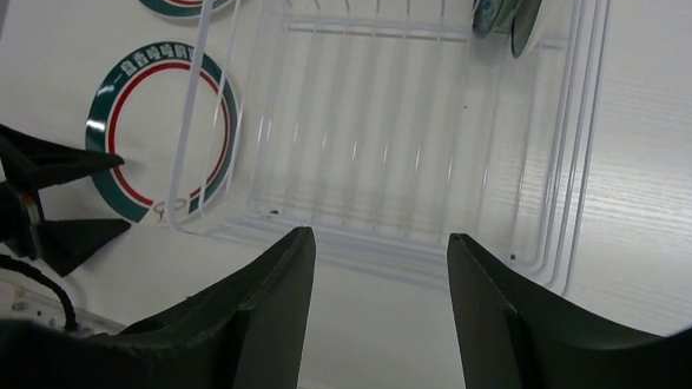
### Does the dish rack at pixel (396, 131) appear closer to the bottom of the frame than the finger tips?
no

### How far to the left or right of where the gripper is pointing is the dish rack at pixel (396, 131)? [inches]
right 0.6 inches

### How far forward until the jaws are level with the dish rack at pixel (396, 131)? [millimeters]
roughly 240 millimeters

